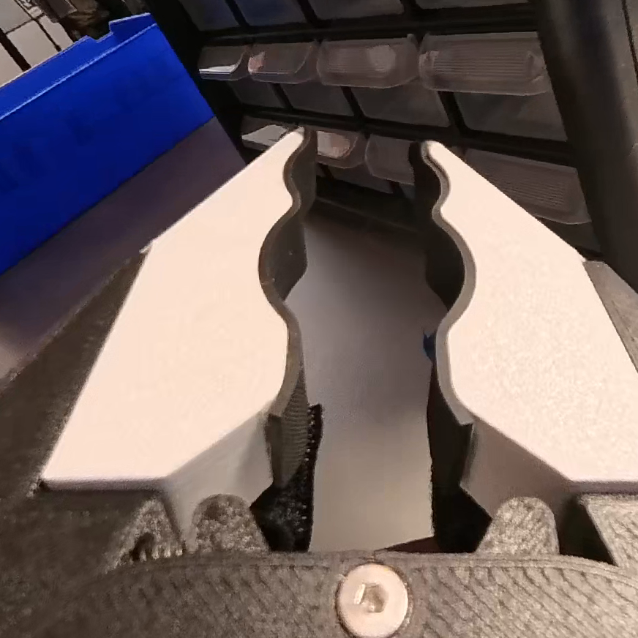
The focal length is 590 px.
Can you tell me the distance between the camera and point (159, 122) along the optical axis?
0.532 metres

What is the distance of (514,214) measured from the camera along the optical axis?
0.334 ft

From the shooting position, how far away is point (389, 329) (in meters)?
0.254

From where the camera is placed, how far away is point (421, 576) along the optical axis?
58mm

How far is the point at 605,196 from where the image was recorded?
152 millimetres

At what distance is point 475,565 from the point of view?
5.8 centimetres

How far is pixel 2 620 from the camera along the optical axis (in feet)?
0.203
